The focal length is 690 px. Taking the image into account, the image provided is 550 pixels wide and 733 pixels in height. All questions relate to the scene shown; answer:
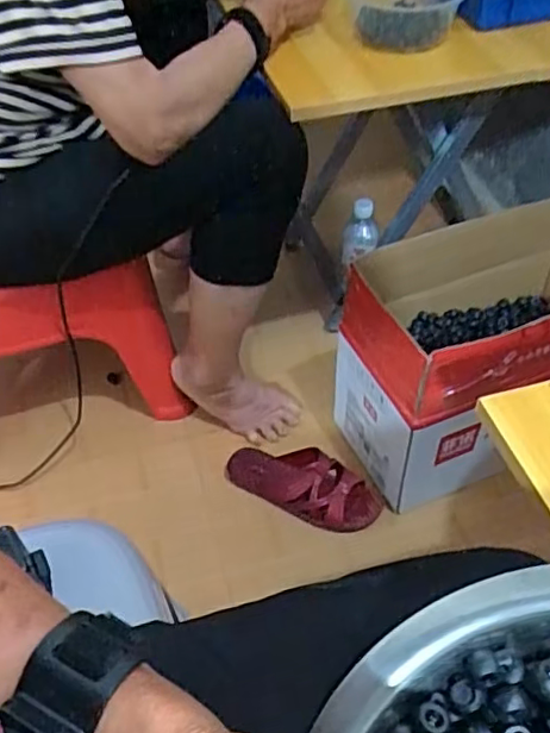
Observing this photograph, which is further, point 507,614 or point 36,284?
point 36,284

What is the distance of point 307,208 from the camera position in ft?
4.98

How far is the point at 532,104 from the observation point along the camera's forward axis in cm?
132.5

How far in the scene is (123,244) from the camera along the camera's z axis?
88.1 cm

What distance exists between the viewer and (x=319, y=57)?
0.92 m

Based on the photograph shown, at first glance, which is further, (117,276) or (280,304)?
(280,304)

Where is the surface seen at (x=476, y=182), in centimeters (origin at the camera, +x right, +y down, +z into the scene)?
(44.0, -39.7, 154.6)

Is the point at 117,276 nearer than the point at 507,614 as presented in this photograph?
No

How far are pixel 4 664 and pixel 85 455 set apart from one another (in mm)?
836

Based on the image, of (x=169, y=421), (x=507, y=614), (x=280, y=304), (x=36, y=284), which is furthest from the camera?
(x=280, y=304)

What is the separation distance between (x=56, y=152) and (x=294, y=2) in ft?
1.14

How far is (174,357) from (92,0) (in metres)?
0.50

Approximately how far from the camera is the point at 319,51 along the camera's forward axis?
92.5 cm

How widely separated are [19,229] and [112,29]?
10.24 inches

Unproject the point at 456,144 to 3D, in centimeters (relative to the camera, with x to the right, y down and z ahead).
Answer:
(28.4, -34.4, 111.6)

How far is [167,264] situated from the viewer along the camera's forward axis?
1380mm

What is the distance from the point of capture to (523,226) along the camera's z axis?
1.03 metres

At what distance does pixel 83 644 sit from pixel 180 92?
24.96 inches

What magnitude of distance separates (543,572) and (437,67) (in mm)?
773

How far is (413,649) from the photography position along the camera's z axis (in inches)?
12.88

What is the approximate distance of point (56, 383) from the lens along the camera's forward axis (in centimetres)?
113.7

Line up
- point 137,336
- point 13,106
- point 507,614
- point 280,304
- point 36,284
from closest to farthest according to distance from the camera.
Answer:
1. point 507,614
2. point 13,106
3. point 36,284
4. point 137,336
5. point 280,304

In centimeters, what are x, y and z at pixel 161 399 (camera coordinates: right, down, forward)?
(-18.2, 5.4, 111.3)
